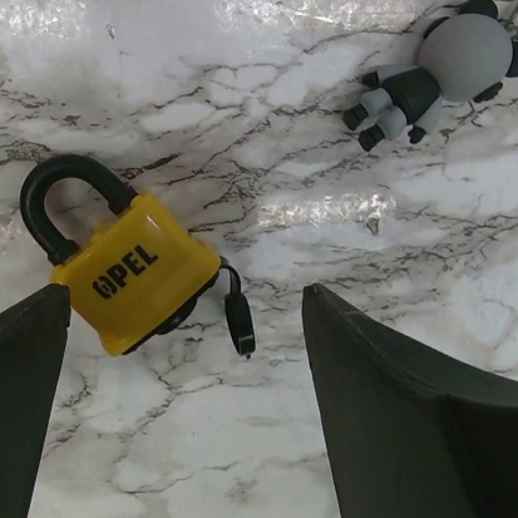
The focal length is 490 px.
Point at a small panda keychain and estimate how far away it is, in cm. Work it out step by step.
Pixel: (473, 49)
Endpoints: (459, 10), (512, 77)
Apparent span = sqrt((512 - 459)**2 + (77 - 10)**2) = 85 px
Real span ~ 2.7 cm
Distance = focal length * real span / apparent span = 490 * 2.7 / 85 = 15.6 cm
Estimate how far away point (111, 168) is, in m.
0.169
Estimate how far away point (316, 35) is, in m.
0.162
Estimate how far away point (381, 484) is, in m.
0.085
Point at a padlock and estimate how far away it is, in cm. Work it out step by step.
Pixel: (136, 281)
Endpoints: (87, 321), (178, 222)
Apparent span = sqrt((178 - 87)**2 + (321 - 222)**2) = 134 px
Real span ~ 4.3 cm
Distance = focal length * real span / apparent span = 490 * 4.3 / 134 = 15.7 cm
